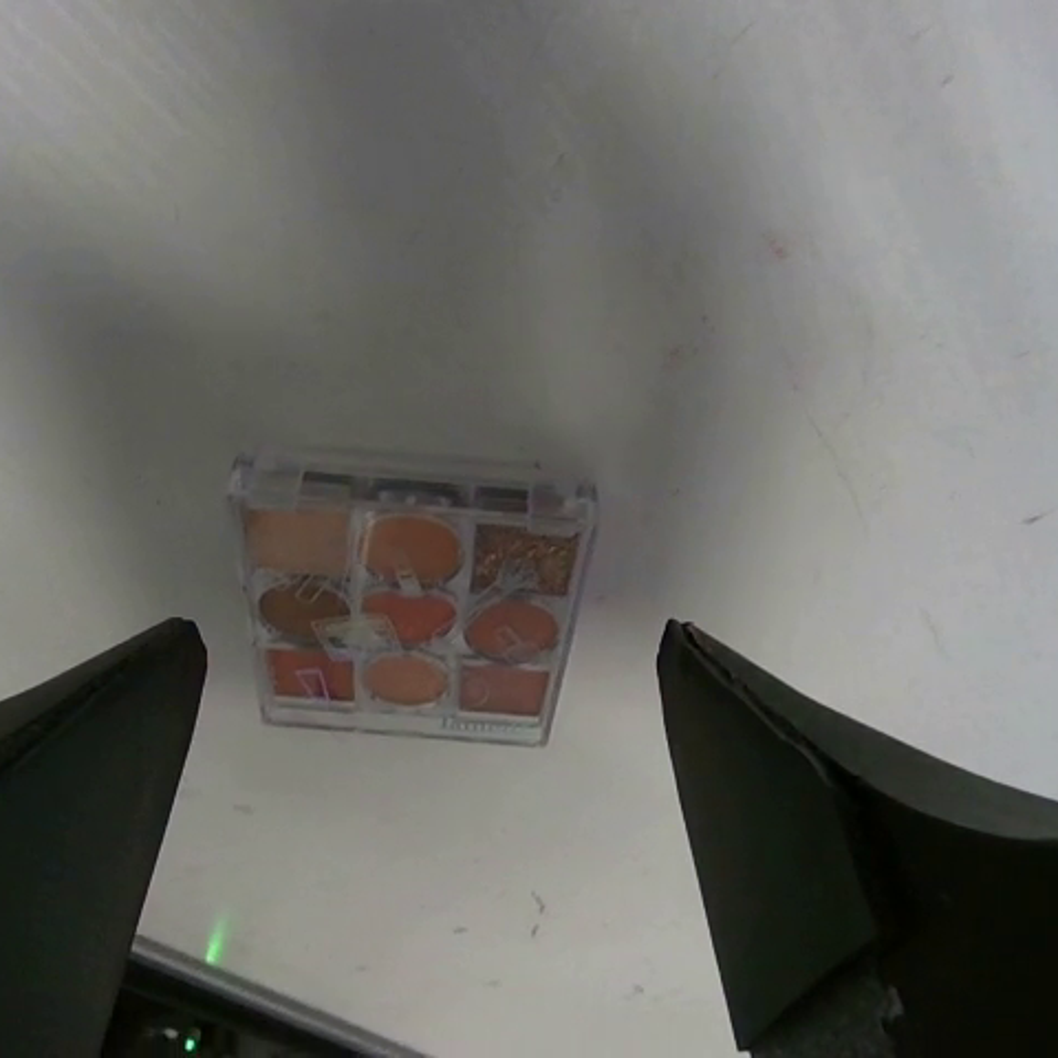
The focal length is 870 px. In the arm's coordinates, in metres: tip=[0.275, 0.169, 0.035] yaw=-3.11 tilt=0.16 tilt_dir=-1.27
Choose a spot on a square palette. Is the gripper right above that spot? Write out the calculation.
Square palette: at (413, 585)
Where the gripper would land: (437, 557)
Error right in the image: about -0.005 m
Error up in the image: about -0.008 m
Image right, in the arm's axes = (cos(yaw), sin(yaw)) = (cos(-3.11), sin(-3.11)) = (-1.000, -0.032)
Image up, in the arm's axes = (-sin(yaw), cos(yaw)) = (0.032, -1.000)
Move = error right * image right + error up * image up = -0.005 * (-1.000, -0.032) + (-0.008) * (0.032, -1.000) = (0.005, 0.008) m
Target = tip + move = (0.275, 0.169) + (0.005, 0.008) = (0.280, 0.177) m
Length of the move = sqrt(0.005^2 + 0.008^2) = 0.009 m
Lined up (within 0.02 m)? 0.009 < 0.02, so yes
